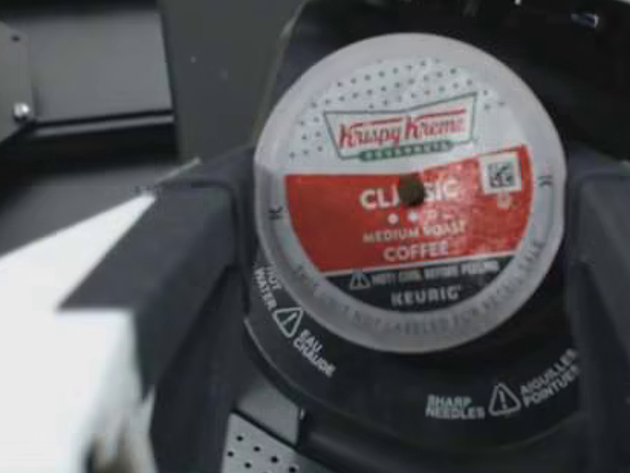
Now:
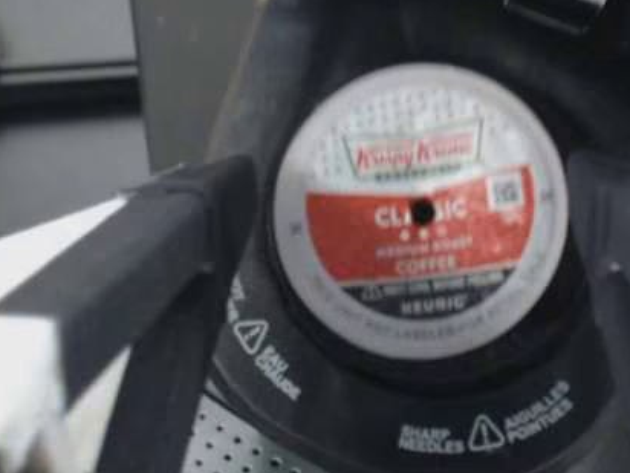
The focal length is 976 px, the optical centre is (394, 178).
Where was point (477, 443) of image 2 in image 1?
[497, 408]
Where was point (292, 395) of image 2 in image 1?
[328, 372]
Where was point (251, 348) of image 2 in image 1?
[289, 332]
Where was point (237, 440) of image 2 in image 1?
[277, 460]
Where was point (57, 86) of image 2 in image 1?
[92, 137]
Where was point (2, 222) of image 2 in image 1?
hidden
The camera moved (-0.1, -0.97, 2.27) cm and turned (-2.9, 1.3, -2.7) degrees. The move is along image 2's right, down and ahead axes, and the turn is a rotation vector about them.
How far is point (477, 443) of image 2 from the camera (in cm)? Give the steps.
Match in image 1: (497, 408)
Lens distortion: small
With the camera's turn undone = (497, 408) rotated by (2.9, -1.3, 2.7) degrees = (464, 360)
Shift in y = 360 − 443 = -83 px
Pixels from centre = 360 − 178 = 182 px
Depth = (focal length × move down − pixels from centre × move ahead) ÷ shift = (976 × (-0.97) − 182 × 2.27) ÷ (-83) = (-946.72 − 413.14) ÷ (-83) = -1359.86 ÷ (-83) = 16.4 cm
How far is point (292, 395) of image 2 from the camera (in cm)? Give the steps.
Match in image 1: (328, 372)
Lens distortion: small
With the camera's turn undone = (328, 372) rotated by (2.9, -1.3, 2.7) degrees = (299, 318)
Shift in y = 318 − 395 = -77 px
Pixels from centre = 318 − 178 = 140 px
Depth = (focal length × move down − pixels from centre × move ahead) ÷ shift = (976 × (-0.97) − 140 × 2.27) ÷ (-77) = (-946.72 − 317.8) ÷ (-77) = -1264.52 ÷ (-77) = 16.4 cm
